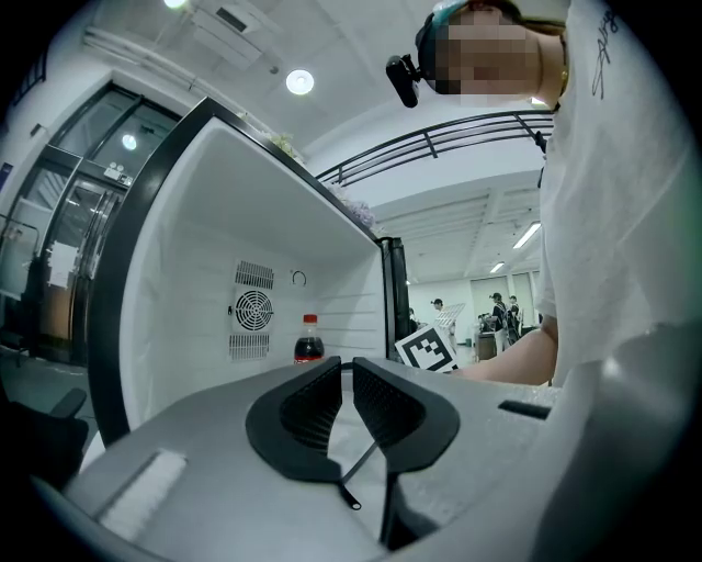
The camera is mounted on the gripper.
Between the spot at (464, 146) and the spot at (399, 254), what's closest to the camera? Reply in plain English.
The spot at (399, 254), I think.

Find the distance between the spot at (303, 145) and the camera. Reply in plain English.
Its depth is about 297 centimeters.

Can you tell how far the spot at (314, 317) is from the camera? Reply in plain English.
34 centimeters, roughly.

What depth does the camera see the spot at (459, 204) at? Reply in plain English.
Around 216 centimeters.

